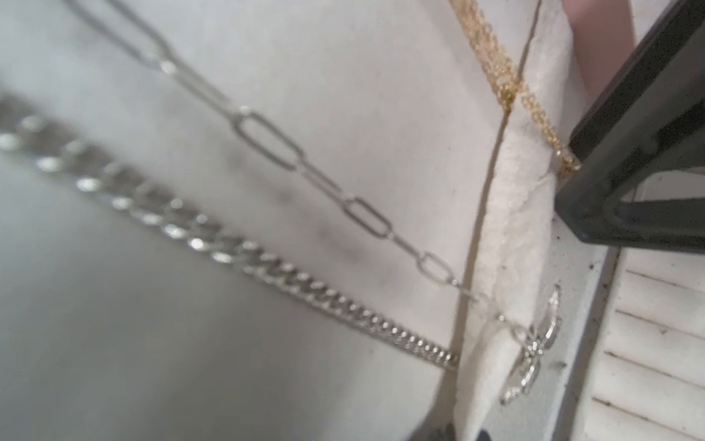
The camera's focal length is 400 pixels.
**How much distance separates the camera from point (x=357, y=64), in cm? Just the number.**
6.5

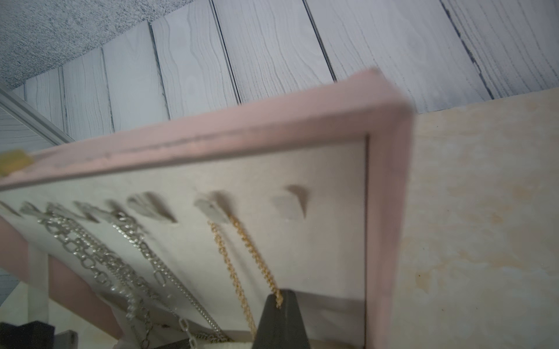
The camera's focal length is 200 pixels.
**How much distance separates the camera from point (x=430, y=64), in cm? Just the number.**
27.7

